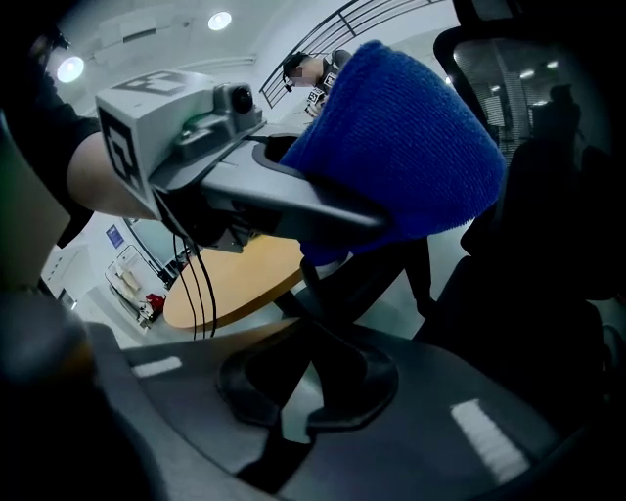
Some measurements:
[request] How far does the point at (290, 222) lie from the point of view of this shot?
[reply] ~84 millimeters
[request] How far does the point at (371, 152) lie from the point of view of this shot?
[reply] ~65 millimeters
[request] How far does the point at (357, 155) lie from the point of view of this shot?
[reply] ~69 millimeters
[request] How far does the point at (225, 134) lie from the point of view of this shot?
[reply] ~83 millimeters
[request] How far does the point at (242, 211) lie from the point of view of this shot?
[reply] ~82 millimeters
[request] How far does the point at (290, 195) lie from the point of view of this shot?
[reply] ~77 millimeters
